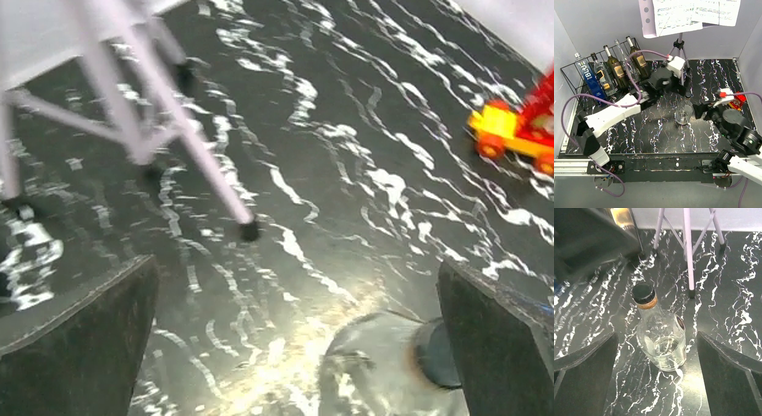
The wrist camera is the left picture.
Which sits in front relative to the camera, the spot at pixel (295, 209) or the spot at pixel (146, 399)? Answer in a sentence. Of the spot at pixel (146, 399) and the spot at pixel (295, 209), the one nearer the lens is the spot at pixel (146, 399).
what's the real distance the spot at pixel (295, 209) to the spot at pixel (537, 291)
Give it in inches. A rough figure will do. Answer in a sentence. Going straight from the spot at pixel (295, 209) to the spot at pixel (537, 291) covers 10 in.
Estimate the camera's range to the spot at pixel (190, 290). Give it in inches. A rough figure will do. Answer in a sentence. Looking through the camera, the spot at pixel (190, 290) is about 18 in away.
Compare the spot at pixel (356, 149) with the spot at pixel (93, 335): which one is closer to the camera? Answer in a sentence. In the comparison between the spot at pixel (356, 149) and the spot at pixel (93, 335), the closer to the camera is the spot at pixel (93, 335).
